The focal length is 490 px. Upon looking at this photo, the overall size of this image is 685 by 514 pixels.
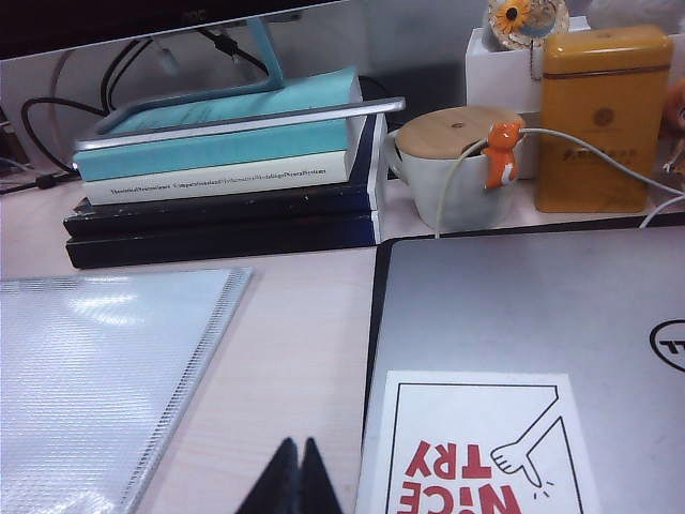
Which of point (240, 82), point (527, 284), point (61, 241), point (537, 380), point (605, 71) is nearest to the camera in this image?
point (537, 380)

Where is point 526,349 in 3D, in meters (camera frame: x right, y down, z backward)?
(0.094, 0.050, -0.258)

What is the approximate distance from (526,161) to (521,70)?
0.252 ft

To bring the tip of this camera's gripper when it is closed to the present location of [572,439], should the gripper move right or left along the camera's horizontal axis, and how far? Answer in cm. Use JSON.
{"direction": "right", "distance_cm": 10.5}

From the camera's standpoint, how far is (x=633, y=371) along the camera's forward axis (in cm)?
23.6

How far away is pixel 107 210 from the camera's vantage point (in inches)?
17.76

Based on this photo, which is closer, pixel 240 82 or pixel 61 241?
pixel 61 241

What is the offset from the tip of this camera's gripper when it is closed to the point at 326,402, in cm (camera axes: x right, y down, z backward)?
(-0.4, 4.7, -18.6)

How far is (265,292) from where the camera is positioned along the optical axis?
383 mm

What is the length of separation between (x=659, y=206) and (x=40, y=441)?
17.97 inches

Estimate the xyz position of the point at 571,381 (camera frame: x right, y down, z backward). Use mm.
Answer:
(107, 61, -236)

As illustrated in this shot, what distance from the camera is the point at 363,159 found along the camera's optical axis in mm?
454

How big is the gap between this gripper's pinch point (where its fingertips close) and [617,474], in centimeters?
16.1

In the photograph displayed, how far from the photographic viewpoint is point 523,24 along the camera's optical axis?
15.75 inches

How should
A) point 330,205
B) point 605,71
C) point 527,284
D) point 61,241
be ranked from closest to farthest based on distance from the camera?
1. point 527,284
2. point 605,71
3. point 330,205
4. point 61,241

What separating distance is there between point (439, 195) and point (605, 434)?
218 mm

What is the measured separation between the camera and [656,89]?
1.115 ft

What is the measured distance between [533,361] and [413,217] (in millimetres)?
215

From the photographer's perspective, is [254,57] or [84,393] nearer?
[84,393]

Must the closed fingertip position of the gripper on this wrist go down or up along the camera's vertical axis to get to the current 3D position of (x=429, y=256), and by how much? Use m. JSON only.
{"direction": "up", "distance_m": 0.037}

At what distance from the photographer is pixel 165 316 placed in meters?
0.378

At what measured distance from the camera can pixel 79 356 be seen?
0.352m

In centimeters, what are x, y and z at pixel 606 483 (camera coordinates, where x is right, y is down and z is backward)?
(10.2, 9.0, -19.3)

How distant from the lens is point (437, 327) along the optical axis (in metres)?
0.284

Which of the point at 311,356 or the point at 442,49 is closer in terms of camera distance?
the point at 311,356

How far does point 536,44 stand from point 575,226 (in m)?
0.154
